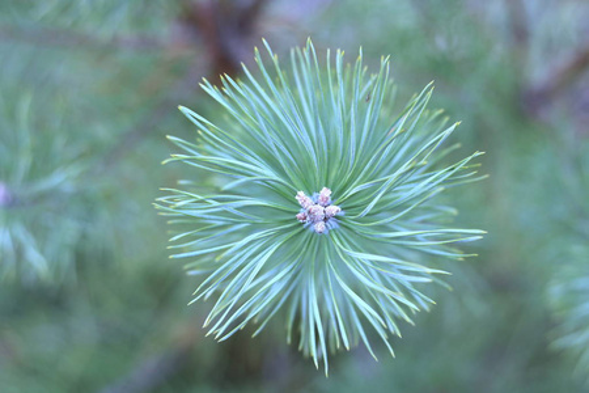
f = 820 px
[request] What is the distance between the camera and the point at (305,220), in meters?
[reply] 0.233 meters, roughly.
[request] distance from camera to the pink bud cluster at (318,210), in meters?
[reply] I'd say 0.233 meters.
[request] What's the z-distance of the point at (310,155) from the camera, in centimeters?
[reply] Maybe 23.5 centimeters.
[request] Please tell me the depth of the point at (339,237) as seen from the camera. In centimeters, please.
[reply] Close to 23.8 centimeters.
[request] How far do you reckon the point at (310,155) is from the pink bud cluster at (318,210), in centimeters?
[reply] Estimated: 1.6 centimeters.
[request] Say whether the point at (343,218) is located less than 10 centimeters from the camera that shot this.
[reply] No
